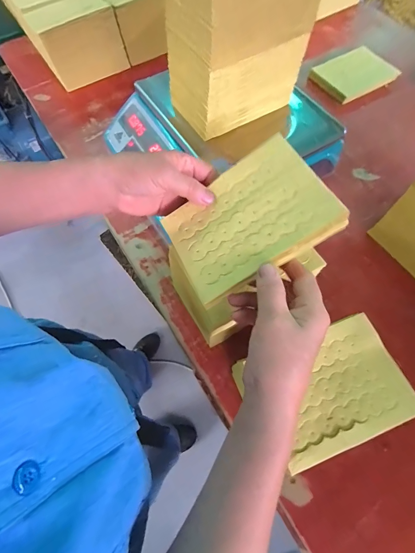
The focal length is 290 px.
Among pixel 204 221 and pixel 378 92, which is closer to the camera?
pixel 204 221

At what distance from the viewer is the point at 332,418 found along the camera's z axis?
311mm

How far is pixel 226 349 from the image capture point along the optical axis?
41.2cm

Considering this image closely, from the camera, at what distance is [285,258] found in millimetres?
286

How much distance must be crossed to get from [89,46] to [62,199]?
53.9 centimetres

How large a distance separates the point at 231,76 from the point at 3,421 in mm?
433

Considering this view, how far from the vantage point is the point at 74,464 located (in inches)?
7.37

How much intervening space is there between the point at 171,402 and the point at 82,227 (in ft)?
2.987

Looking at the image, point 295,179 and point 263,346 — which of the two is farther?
point 295,179

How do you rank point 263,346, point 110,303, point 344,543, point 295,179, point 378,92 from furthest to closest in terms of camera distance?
point 110,303 → point 378,92 → point 344,543 → point 295,179 → point 263,346

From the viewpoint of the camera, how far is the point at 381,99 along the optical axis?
2.093 ft

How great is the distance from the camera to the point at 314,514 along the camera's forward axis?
0.332 meters

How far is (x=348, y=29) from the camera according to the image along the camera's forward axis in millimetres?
759

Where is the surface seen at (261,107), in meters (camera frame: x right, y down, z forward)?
(0.084, -0.262, 0.455)

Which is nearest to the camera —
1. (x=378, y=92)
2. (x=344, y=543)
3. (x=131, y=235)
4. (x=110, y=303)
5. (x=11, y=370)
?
(x=11, y=370)

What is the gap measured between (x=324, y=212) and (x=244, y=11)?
0.259 m

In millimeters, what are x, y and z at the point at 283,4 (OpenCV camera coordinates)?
(91, -325, 350)

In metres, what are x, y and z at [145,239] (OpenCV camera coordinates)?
(-0.105, -0.062, 0.499)

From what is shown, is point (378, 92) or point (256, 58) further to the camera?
point (378, 92)

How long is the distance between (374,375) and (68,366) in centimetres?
31.3

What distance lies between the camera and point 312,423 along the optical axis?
31.0cm

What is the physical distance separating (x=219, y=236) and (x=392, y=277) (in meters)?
0.321

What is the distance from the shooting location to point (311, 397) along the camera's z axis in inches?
12.69
